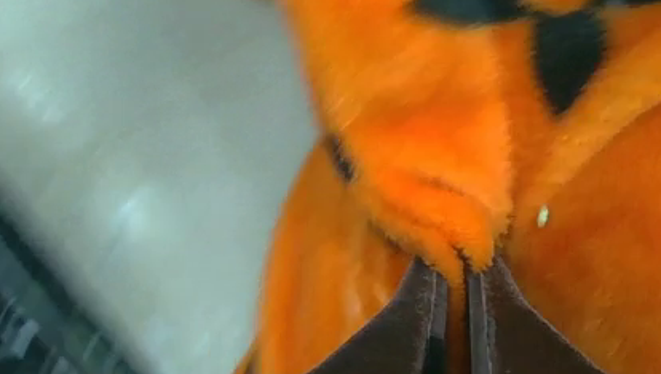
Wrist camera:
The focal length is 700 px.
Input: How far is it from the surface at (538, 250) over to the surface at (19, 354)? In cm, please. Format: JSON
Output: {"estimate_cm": 24.4}
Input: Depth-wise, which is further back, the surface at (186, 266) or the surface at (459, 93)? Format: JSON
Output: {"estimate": "surface at (186, 266)"}
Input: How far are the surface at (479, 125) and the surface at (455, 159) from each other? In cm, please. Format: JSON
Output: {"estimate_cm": 1.1}
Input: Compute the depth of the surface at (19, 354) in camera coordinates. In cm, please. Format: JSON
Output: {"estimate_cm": 31.0}
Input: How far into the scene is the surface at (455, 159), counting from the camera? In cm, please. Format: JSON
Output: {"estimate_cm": 13.6}
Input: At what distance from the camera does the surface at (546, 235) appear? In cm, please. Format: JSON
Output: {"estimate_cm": 14.3}
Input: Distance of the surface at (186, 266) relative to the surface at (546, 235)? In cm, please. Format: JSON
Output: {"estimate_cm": 19.1}
